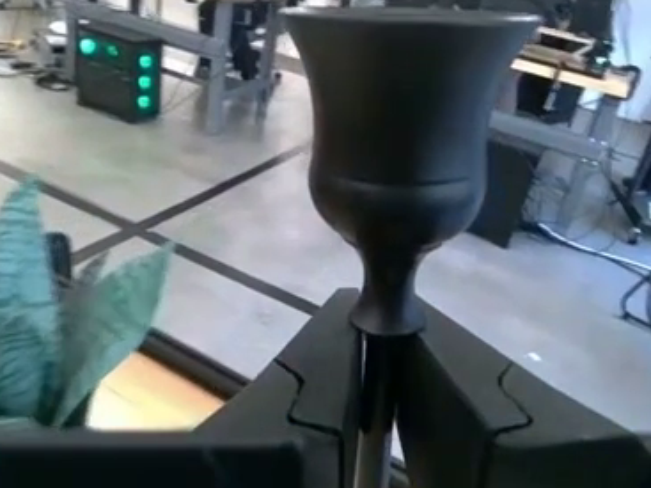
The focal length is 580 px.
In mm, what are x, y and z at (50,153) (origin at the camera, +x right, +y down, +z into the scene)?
(-1338, -442, 2776)

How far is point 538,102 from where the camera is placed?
2.81 meters

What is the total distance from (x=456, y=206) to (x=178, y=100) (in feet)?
12.66

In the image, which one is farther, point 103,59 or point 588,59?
point 103,59

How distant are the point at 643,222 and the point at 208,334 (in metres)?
2.49

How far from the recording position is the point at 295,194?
2.85 m

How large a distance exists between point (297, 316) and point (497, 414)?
1966mm

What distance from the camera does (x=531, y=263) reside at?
8.739 feet

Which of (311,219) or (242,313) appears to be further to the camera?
(311,219)

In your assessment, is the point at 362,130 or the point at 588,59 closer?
the point at 362,130

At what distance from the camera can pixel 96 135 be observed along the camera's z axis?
3069 millimetres

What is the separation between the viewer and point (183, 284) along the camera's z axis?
2054 mm

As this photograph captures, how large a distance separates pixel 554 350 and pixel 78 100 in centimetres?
294.0

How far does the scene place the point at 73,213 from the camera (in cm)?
234.7

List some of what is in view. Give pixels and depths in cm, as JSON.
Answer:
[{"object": "black holder", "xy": [392, 96], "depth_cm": 7.4}]

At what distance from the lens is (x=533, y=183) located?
268.3cm

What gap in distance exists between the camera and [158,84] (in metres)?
3.36

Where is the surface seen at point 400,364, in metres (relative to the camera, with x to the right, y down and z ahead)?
(0.012, 0.019, 0.093)
